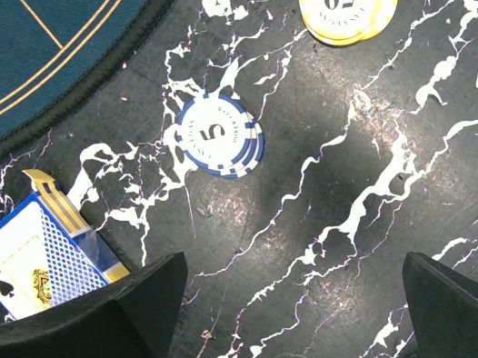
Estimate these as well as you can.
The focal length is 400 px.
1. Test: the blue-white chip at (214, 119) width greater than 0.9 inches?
Yes.
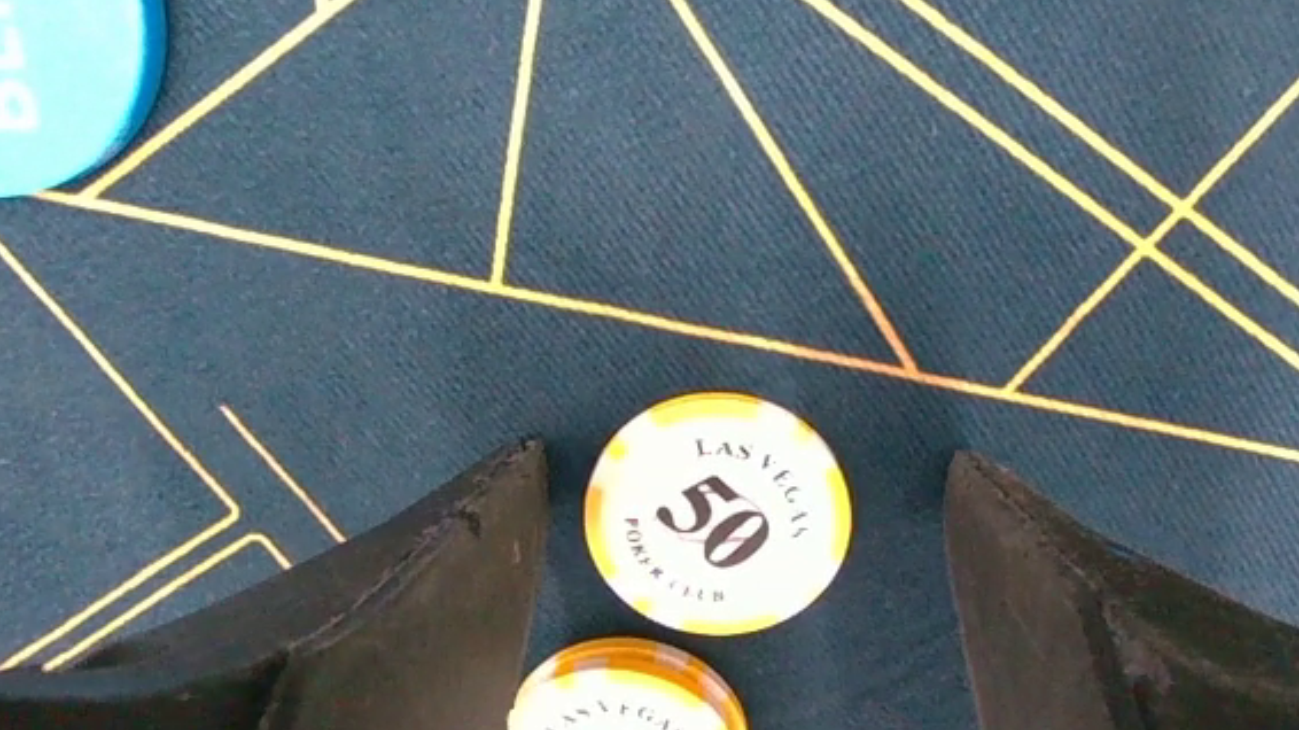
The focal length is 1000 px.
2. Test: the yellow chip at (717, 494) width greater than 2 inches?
No.
